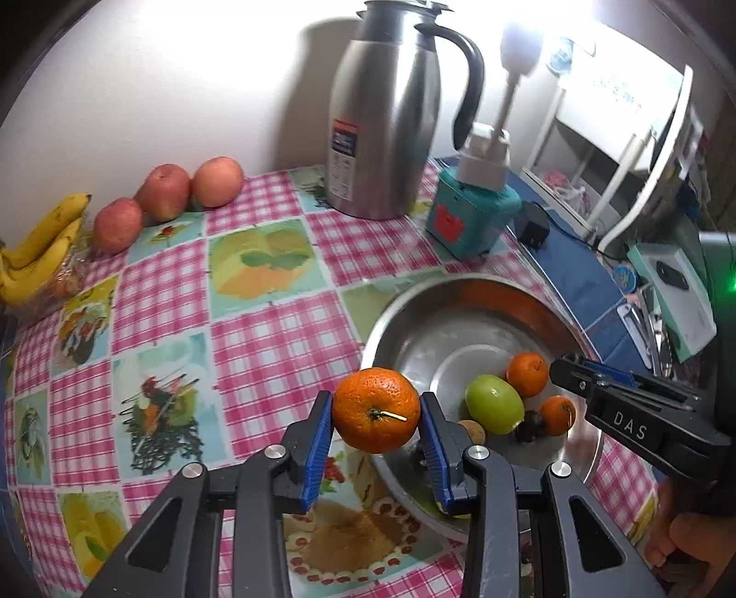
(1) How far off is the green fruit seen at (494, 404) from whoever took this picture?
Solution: It's roughly 7.3 inches from the lens.
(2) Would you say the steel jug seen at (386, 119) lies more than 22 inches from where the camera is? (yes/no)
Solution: No
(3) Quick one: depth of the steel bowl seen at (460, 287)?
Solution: Approximately 9.8 inches.
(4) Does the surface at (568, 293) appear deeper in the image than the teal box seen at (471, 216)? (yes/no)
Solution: Yes
